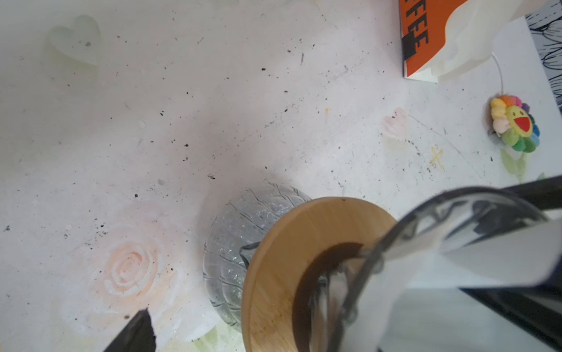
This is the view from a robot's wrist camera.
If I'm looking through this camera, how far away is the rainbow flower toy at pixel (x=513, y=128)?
36.4 cm
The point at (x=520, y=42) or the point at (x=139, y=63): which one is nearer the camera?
The point at (x=139, y=63)
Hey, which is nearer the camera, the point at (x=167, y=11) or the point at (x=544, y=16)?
The point at (x=167, y=11)
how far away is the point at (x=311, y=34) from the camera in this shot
26.3 cm
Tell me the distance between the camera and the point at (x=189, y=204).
20.6 cm
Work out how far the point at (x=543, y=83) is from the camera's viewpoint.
43.7 cm
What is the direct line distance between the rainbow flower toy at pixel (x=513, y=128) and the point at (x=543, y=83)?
13.6 cm
